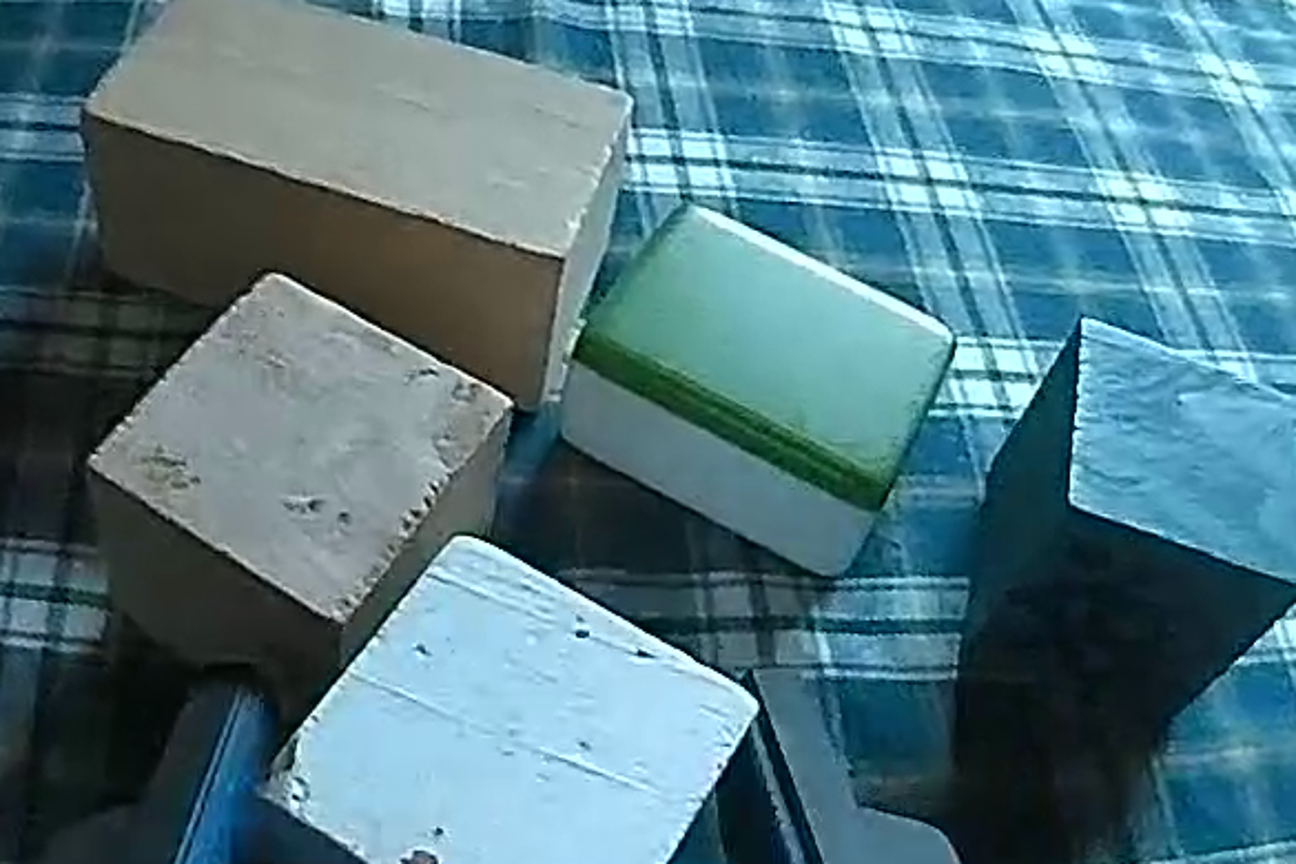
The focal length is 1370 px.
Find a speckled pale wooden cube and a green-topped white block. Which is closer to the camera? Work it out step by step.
Speckled pale wooden cube: at (302, 470), depth ≈ 12.3 cm
Green-topped white block: at (756, 379), depth ≈ 14.7 cm
Depths: 12.3 < 14.7
Closer to the camera: speckled pale wooden cube
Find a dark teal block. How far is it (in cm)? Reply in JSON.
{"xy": [1128, 559], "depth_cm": 12.9}
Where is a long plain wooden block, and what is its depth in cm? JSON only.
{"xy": [355, 169], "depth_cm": 15.0}
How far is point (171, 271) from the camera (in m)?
0.168
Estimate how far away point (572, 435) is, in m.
0.160
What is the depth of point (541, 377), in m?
0.157
